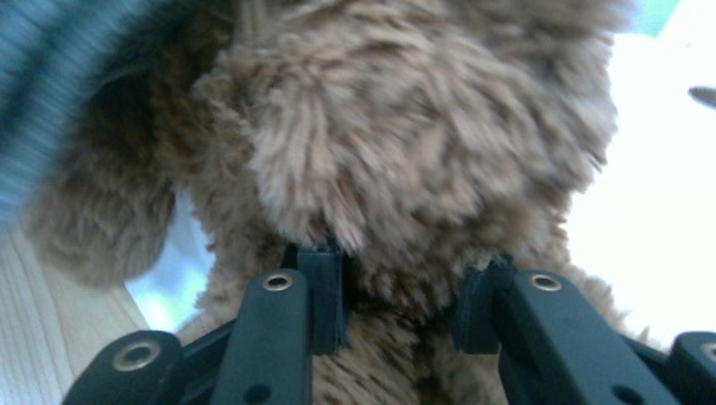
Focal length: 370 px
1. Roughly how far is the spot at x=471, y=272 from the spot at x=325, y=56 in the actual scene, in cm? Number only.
5.3
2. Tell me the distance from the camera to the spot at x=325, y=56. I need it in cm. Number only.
7.2
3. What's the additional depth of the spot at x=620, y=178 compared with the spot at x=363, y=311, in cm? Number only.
12.8
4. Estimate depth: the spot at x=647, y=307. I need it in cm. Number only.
15.7
